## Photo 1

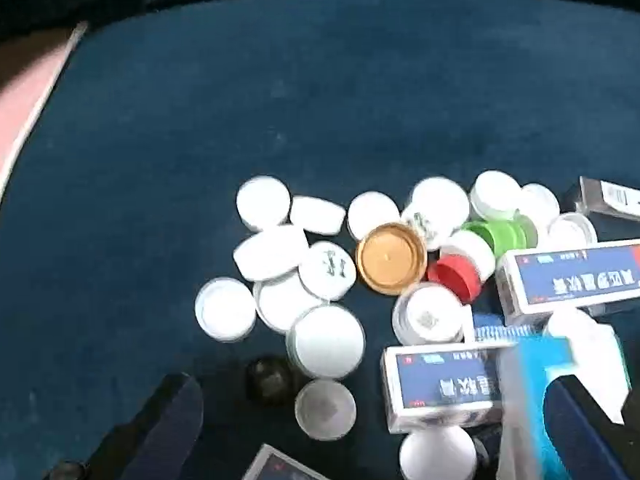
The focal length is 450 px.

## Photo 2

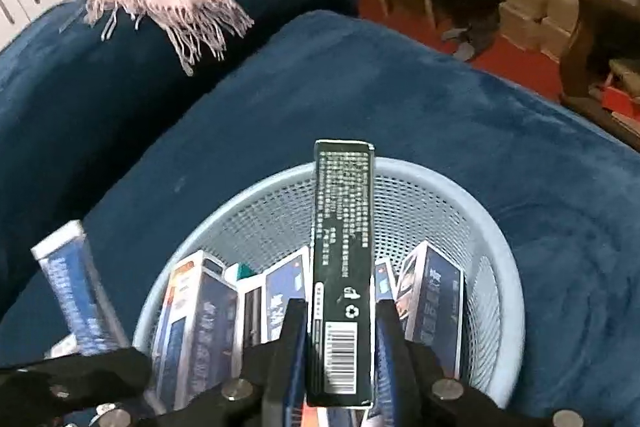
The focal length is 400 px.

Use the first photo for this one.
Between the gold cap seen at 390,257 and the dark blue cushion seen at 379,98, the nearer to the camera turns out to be the gold cap.
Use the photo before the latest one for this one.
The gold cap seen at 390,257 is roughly 4.1 cm across.
